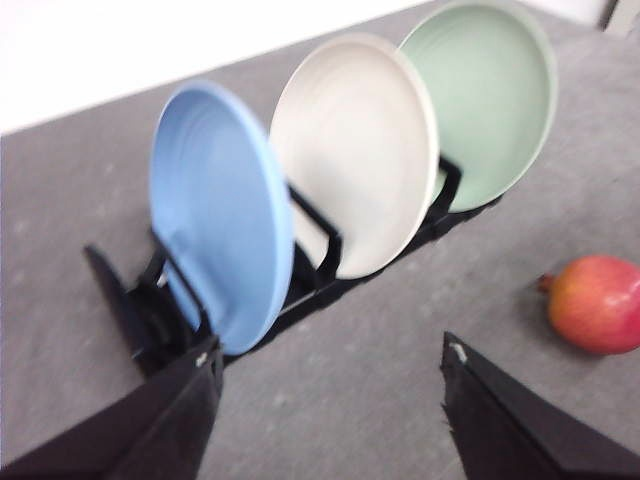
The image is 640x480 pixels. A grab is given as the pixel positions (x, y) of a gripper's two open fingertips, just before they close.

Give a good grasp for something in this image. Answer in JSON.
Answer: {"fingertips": [[102, 326], [150, 303]]}

